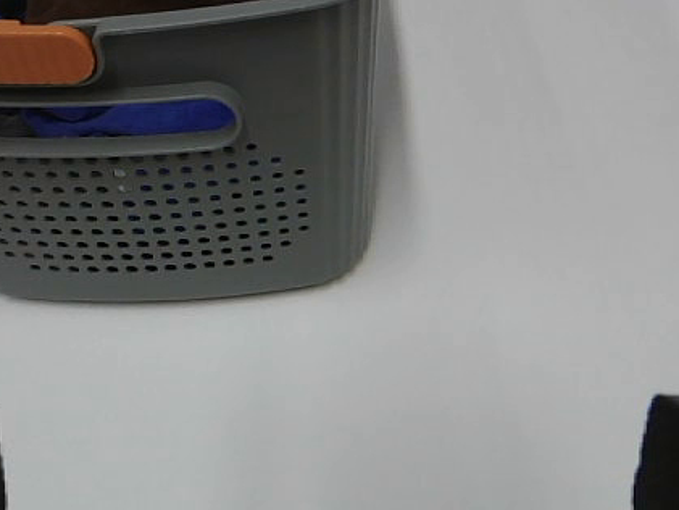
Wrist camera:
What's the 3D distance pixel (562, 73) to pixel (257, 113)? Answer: 316mm
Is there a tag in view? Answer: No
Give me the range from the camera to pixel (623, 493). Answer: 373mm
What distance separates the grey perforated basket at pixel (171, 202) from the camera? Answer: 380mm
